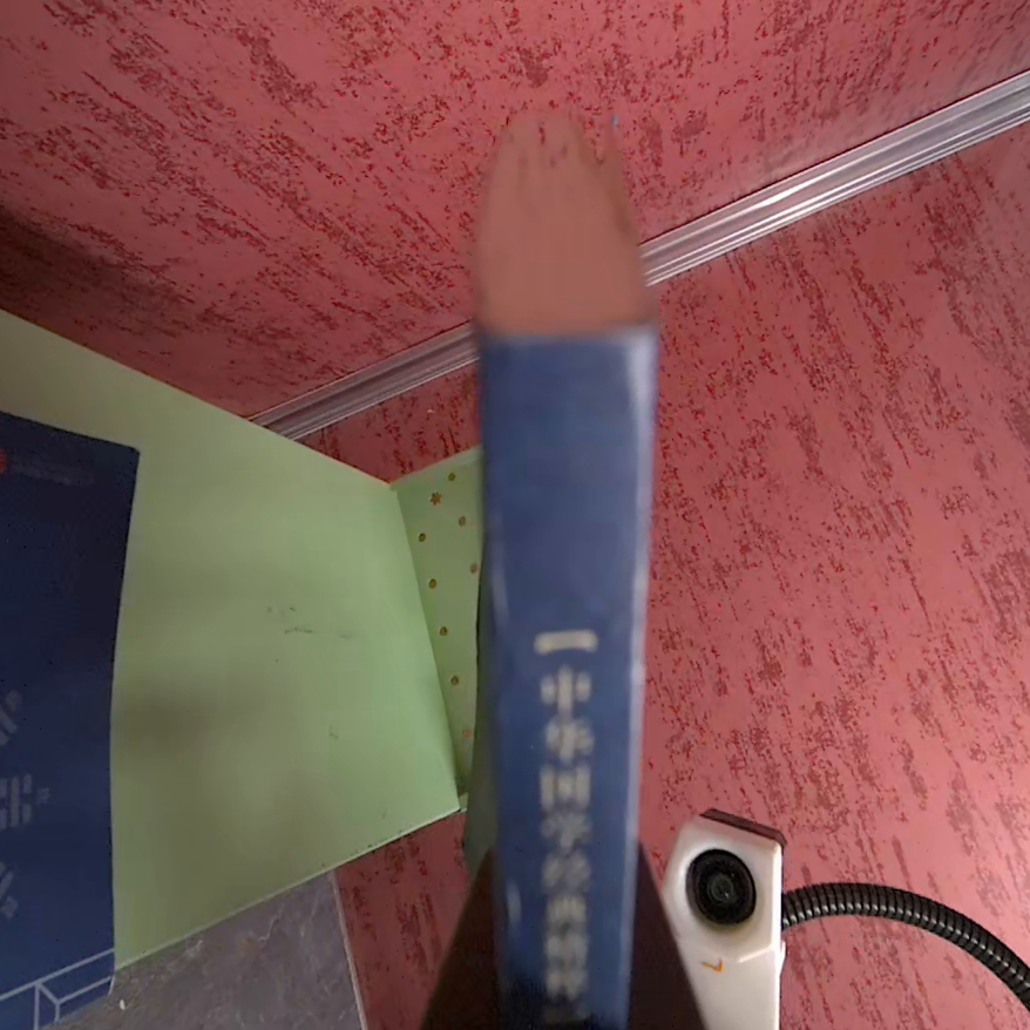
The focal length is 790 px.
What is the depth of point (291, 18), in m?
0.441
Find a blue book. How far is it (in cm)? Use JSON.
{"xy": [561, 392], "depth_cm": 4.8}
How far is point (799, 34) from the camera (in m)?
0.602
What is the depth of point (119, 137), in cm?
48.1
